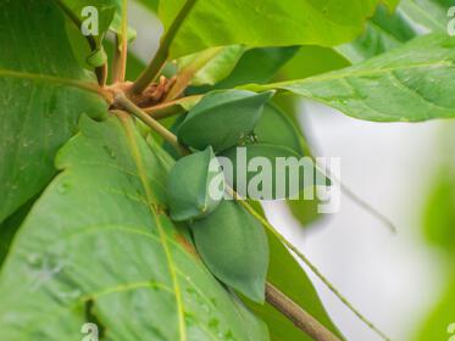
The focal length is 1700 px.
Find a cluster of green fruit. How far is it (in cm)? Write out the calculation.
Pixel: (209, 180)
Endpoints: (226, 283), (233, 90)
Apparent size = sqrt((233 - 226)**2 + (283 - 90)**2) = 193 px
True size ~ 9.9 cm
Distance = focal length * true size / apparent size = 1700 * 9.9 / 193 = 87.2 cm
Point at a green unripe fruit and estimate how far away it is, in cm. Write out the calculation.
Pixel: (234, 249)
Endpoints: (215, 211), (262, 301)
Apparent size = sqrt((262 - 215)**2 + (301 - 211)**2) = 102 px
True size ~ 5.2 cm
Distance = focal length * true size / apparent size = 1700 * 5.2 / 102 = 86.7 cm
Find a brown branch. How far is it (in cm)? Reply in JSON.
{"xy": [311, 326], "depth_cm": 86.4}
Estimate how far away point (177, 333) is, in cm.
78.6
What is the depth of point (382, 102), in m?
0.894
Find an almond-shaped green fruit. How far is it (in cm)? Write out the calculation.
Pixel: (271, 172)
Endpoints: (221, 163), (329, 180)
Apparent size = sqrt((329 - 221)**2 + (180 - 163)**2) = 109 px
True size ~ 5.8 cm
Distance = focal length * true size / apparent size = 1700 * 5.8 / 109 = 90.5 cm
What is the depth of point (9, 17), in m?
0.914
